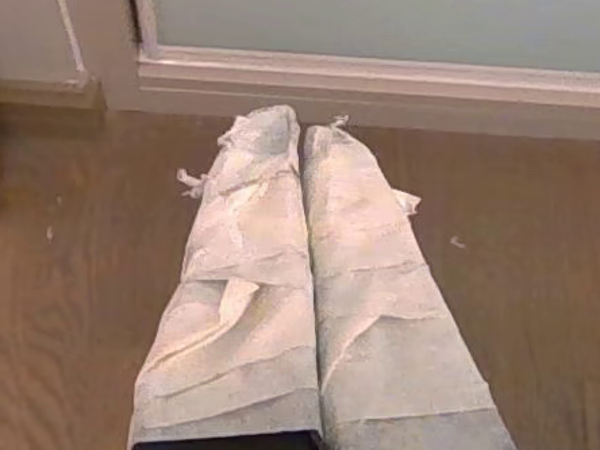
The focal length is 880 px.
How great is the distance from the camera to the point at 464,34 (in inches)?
28.29

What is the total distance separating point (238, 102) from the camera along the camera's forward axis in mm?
784

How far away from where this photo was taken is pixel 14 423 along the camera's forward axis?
684 millimetres

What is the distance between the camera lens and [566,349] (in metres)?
0.749

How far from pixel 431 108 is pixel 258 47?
0.544 ft

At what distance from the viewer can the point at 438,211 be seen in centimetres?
78.5

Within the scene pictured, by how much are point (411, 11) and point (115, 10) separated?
0.230 metres

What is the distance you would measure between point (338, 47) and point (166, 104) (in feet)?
0.551

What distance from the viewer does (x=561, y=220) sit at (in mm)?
794

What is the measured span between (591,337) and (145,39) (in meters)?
0.448

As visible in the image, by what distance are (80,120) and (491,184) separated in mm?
371

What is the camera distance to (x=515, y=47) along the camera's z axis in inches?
28.94

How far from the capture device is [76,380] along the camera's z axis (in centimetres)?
70.1

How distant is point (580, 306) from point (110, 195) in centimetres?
41.2

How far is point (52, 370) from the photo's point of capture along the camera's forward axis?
70.2 centimetres

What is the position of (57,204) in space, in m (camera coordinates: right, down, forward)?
(-0.215, -0.018, 0.758)

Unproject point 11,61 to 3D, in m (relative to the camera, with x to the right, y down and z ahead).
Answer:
(-0.239, -0.136, 0.700)

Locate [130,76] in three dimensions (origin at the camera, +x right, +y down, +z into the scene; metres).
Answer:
(-0.150, -0.131, 0.756)
